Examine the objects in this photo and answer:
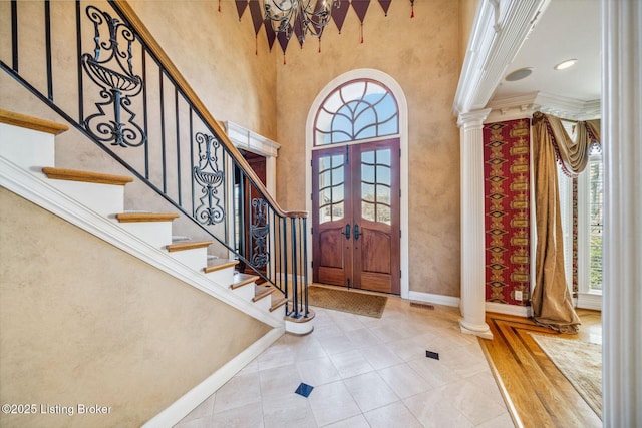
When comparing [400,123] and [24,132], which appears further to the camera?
[400,123]

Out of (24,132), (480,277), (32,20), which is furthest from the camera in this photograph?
(480,277)

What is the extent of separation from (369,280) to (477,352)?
62.1 inches

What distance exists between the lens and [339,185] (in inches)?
142

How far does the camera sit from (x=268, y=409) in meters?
1.43

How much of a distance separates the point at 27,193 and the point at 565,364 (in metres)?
3.52

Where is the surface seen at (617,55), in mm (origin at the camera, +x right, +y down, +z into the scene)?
(718, -384, 545)

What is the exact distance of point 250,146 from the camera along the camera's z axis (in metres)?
3.37

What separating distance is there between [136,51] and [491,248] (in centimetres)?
436

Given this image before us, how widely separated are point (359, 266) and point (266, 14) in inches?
123

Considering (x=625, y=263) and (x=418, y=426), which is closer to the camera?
(x=625, y=263)

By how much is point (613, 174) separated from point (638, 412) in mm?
578

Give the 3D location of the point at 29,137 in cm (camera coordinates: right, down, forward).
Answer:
(-113, -30, 87)

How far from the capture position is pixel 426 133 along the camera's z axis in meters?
3.08

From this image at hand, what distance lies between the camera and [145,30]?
4.12 ft

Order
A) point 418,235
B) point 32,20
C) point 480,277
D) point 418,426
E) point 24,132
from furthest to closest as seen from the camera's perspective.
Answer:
point 418,235
point 480,277
point 32,20
point 418,426
point 24,132

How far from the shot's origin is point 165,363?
1314 mm

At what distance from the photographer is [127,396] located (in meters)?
1.17

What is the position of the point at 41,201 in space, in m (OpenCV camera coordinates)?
(-1.13, -0.05, 0.91)

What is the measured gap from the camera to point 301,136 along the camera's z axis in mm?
3859

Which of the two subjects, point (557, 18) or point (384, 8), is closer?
point (557, 18)

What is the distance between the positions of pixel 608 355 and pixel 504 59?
1858mm

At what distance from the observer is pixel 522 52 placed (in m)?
1.89
